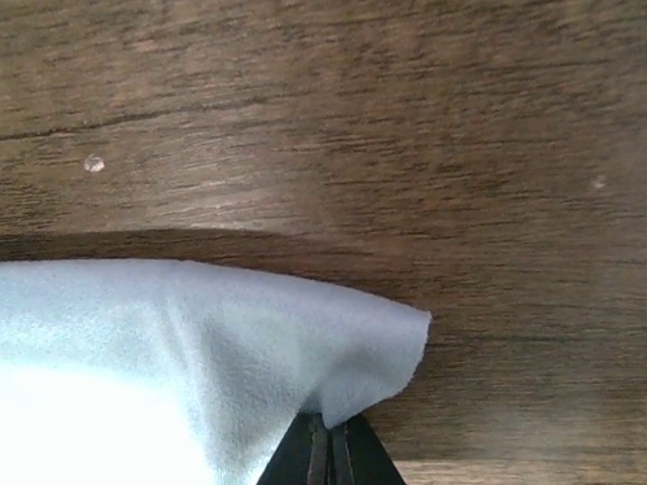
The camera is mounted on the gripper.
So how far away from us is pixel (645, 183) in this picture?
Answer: roughly 6.7 centimetres
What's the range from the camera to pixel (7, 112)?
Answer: roughly 7.7 centimetres
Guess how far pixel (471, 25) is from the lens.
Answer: roughly 6.3 centimetres
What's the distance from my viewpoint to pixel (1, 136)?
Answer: roughly 7.9 centimetres
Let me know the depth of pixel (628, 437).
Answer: roughly 8.5 centimetres
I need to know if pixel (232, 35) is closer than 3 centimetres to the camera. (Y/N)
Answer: N
